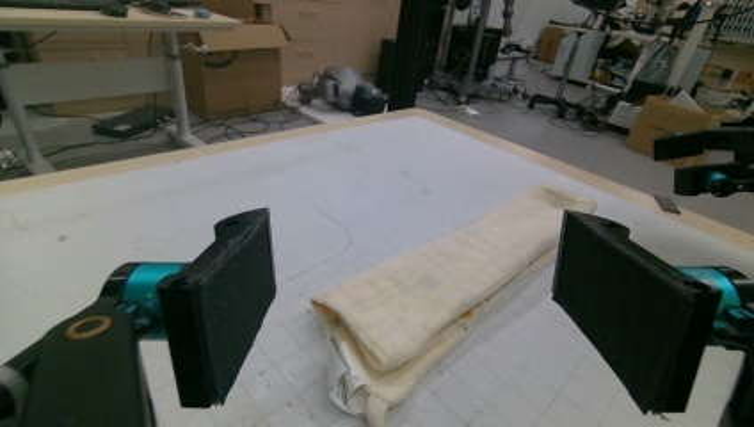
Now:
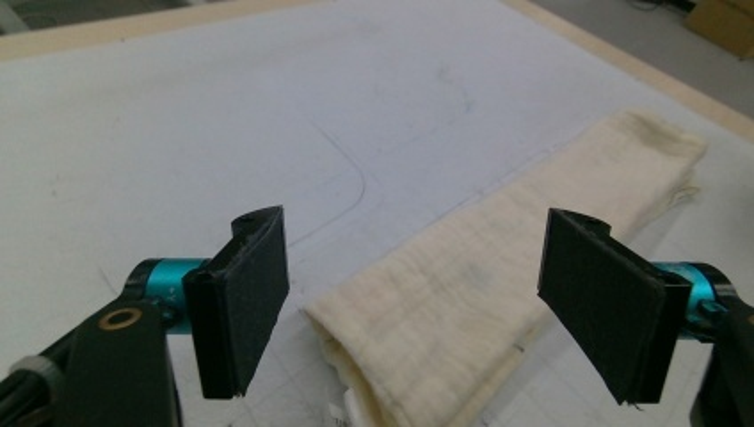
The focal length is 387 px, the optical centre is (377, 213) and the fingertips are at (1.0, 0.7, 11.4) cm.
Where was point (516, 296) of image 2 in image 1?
[456, 289]
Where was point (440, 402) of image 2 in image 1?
[404, 346]
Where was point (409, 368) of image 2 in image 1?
[382, 328]
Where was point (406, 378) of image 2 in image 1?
[380, 331]
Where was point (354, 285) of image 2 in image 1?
[344, 283]
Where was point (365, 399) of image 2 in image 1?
[352, 345]
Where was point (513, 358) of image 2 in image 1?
[458, 332]
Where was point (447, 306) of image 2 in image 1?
[408, 300]
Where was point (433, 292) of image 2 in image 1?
[398, 291]
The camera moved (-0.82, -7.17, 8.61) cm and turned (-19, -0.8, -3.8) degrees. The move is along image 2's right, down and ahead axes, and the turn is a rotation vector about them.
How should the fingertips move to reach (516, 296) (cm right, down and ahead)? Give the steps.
Match in image 1: (456, 289)
Lens distortion: small
Without the rotation = (456, 289) rotated by (19, 0.8, 3.8) degrees = (460, 165)
Shift in y = 165 - 296 = -131 px
Pixels from centre = 165 - 213 = -48 px
Depth = (focal length · move down - pixels from centre · move ahead) / shift = (387 · (-7.17) - (-48) · 8.61) / (-131) = (-2774.79 - (-413.28)) / (-131) = -2361.51 / (-131) = 18.0 cm
Right of the camera = (x - centre x) · depth / focal length = (516 - 377) · 18.0 / 387 = 6.5 cm
Down from the camera = (y - centre y) · depth / focal length = (296 - 213) · 18.0 / 387 = 3.9 cm
From the fingertips = (right, down, depth) - fingertips = (6.5, 3.9, 18.0) - (1.0, 0.7, 11.4) = (5.5, 3.2, 6.6) cm
Would the fingertips close on that exact spot? no
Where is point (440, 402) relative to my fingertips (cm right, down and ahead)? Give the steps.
Match in image 1: (404, 346)
Lens distortion: small
Without the rotation = (404, 346) rotated by (19, 0.8, 3.8) degrees = (404, 214)
Shift in y = 214 - 402 = -188 px
Pixels from centre = 214 - 213 = 1 px
Depth = (focal length · move down - pixels from centre · move ahead) / shift = (387 · (-7.17) - 1 · 8.61) / (-188) = (-2774.79 - 8.61) / (-188) = -2783.4 / (-188) = 14.8 cm
Right of the camera = (x - centre x) · depth / focal length = (440 - 377) · 14.8 / 387 = 2.4 cm
Down from the camera = (y - centre y) · depth / focal length = (402 - 213) · 14.8 / 387 = 7.2 cm
From the fingertips = (right, down, depth) - fingertips = (2.4, 7.2, 14.8) - (1.0, 0.7, 11.4) = (1.4, 6.5, 3.4) cm
Would the fingertips close on that exact spot? no
